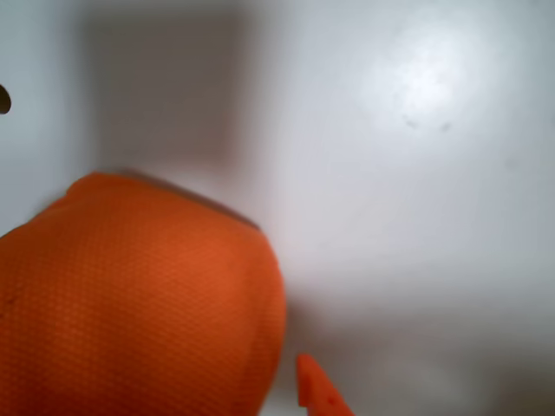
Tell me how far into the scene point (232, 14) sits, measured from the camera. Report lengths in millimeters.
69 mm
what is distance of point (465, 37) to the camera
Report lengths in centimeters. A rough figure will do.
7 cm
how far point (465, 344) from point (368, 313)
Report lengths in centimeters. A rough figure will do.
4 cm
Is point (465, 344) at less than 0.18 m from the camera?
Yes
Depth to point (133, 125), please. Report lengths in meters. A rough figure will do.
0.08 m
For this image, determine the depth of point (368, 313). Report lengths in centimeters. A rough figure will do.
10 cm
